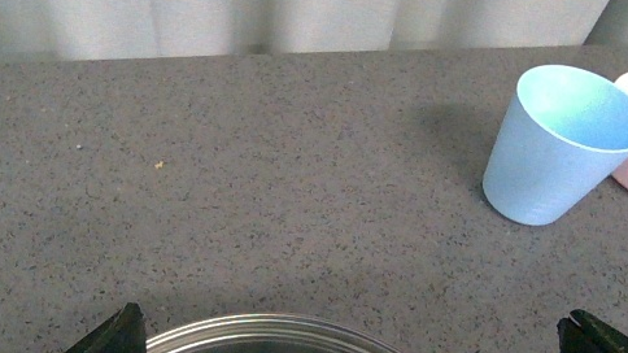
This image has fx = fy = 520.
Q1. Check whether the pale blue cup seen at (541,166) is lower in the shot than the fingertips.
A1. No.

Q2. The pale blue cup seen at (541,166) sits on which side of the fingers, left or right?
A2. Pretty sure it's right.

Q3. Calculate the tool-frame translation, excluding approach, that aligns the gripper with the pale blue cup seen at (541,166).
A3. The gripper should go 13.2cm right and 5.5cm down.

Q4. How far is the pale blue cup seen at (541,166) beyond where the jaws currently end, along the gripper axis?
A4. Something like 19.5cm.

